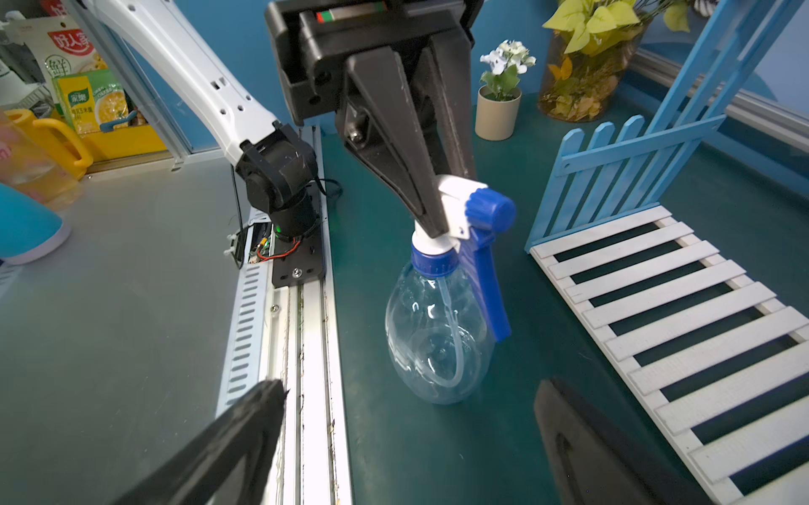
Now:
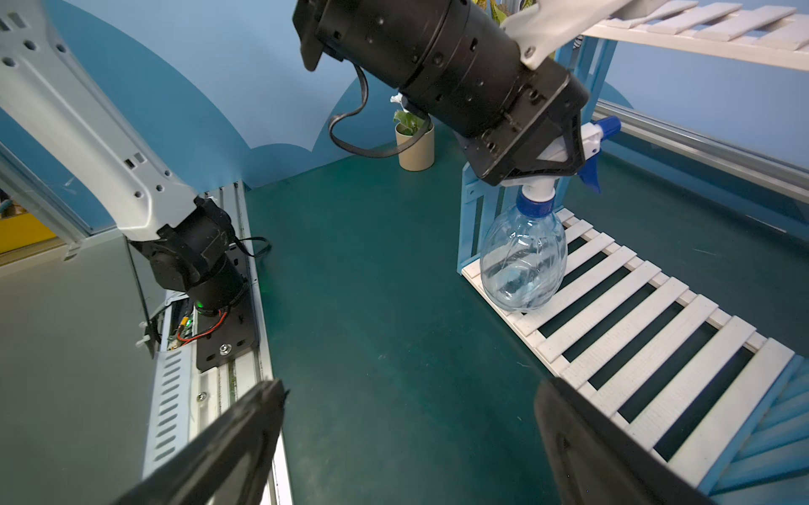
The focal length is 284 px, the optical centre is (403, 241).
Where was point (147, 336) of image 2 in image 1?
[232, 247]
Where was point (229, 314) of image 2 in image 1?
[302, 243]
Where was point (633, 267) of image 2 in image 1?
[736, 285]
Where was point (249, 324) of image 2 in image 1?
[318, 256]
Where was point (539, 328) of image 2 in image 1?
[607, 324]
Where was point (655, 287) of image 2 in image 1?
[759, 312]
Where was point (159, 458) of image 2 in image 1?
[237, 350]
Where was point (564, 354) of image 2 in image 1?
[632, 356]
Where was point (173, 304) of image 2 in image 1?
[254, 226]
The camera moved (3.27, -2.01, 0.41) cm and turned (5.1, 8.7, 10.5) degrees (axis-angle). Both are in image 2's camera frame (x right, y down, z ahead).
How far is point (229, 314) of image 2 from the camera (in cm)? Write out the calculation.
Match in image 1: (302, 243)
Lens distortion: small
With the camera's turn undone = (302, 243) rotated by (-5.1, -8.7, -10.5) degrees = (254, 293)
Parallax in x = 254 - 229 = 25 px
Pixels from centre = 254 - 403 = -149 px
Depth = (focal length · move right - pixels from centre · move ahead) / parallax = (284 · 3.27 - (-149) · 0.41) / 25 = (928.68 - (-61.09)) / 25 = 989.77 / 25 = 39.6 cm
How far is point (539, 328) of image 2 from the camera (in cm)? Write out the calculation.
Match in image 1: (607, 324)
Lens distortion: small
With the camera's turn undone = (607, 324) rotated by (-5.1, -8.7, -10.5) degrees = (564, 310)
Parallax in x = 564 - 539 = 25 px
Pixels from centre = 564 - 403 = 161 px
Depth = (focal length · move right - pixels from centre · move ahead) / parallax = (284 · 3.27 - 161 · 0.41) / 25 = (928.68 - 66.01) / 25 = 862.67 / 25 = 34.5 cm
